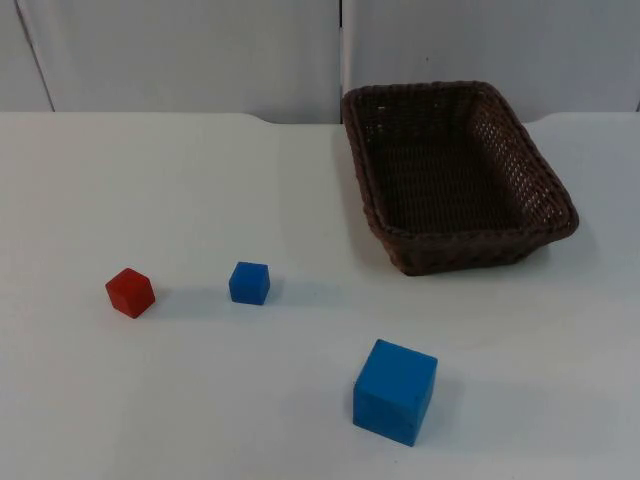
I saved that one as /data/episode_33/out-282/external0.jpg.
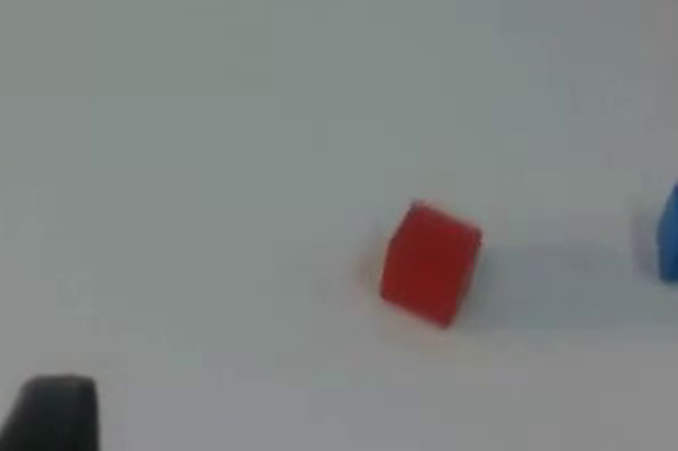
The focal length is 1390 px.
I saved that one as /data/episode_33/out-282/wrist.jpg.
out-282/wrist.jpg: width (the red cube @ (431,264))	0.03 metres
